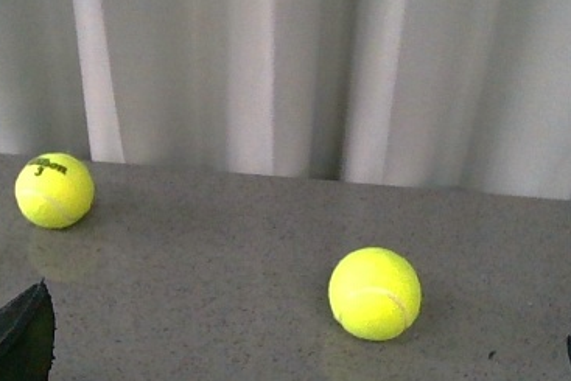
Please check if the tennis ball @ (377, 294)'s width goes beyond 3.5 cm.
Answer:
Yes
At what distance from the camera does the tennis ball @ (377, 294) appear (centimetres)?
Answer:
44.1 cm
